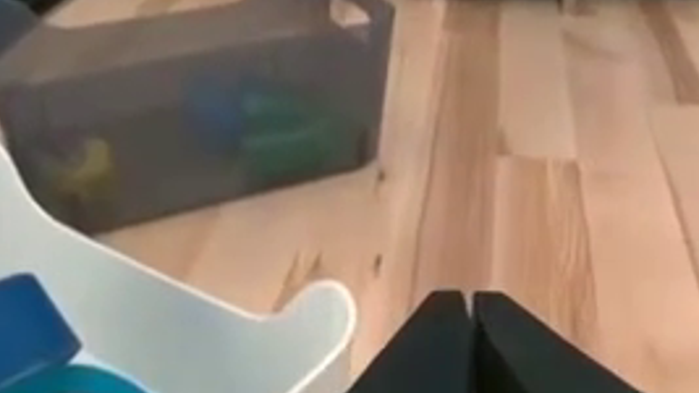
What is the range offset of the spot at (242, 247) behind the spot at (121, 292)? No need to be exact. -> 4 inches
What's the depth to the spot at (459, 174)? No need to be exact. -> 17 inches
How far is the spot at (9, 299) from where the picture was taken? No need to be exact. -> 9 inches
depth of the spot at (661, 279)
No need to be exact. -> 14 inches
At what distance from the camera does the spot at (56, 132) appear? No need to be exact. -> 14 inches
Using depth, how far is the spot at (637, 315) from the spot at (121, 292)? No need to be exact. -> 8 inches
